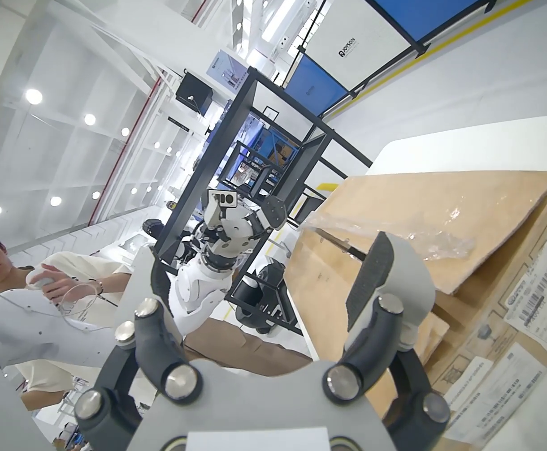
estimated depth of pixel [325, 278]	293 millimetres
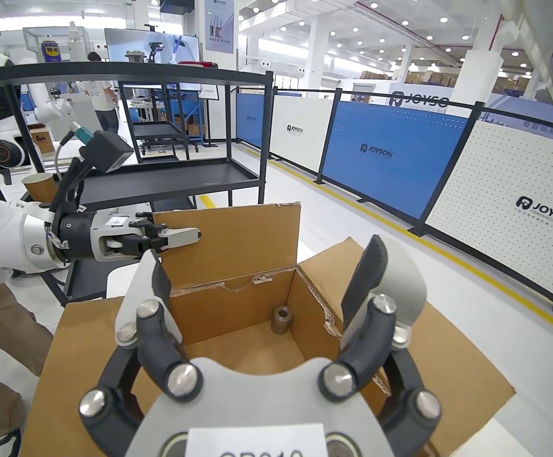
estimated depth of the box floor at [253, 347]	418 millimetres
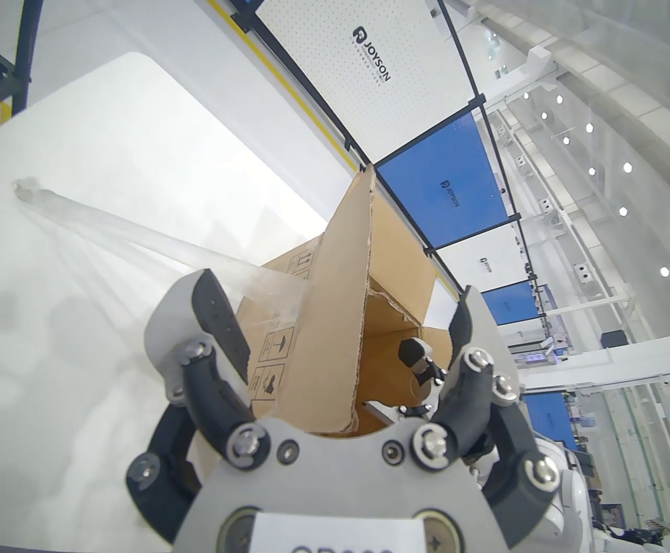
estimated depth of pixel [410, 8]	1507 millimetres
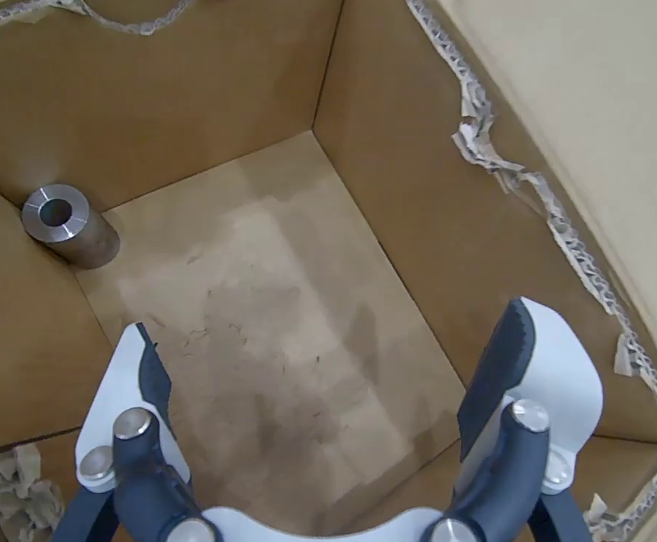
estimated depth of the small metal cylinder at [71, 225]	214 millimetres
